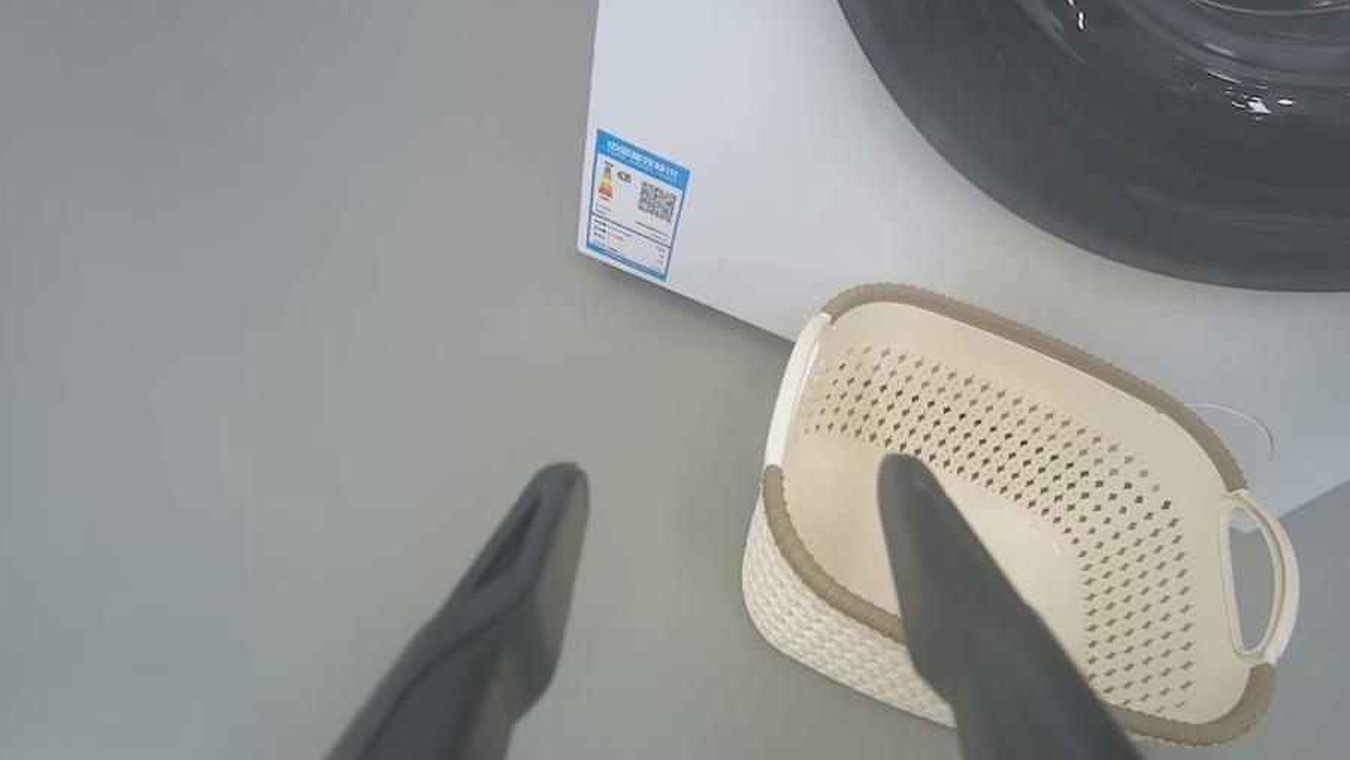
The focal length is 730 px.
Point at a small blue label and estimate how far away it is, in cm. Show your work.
Location: (638, 181)
Edges: (590, 196), (680, 216)
Span in pixels = √((680 - 590)² + (216 - 196)²) = 92 px
True span ≈ 6.3 cm
Depth = focal length × true span / span in pixels = 730 × 6.3 / 92 = 50.0 cm
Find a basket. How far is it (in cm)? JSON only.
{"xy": [1095, 483], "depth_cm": 48.3}
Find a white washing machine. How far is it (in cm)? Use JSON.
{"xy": [1235, 94], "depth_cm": 31.3}
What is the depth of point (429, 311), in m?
0.484
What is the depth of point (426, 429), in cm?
43.3
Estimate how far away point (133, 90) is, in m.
0.532
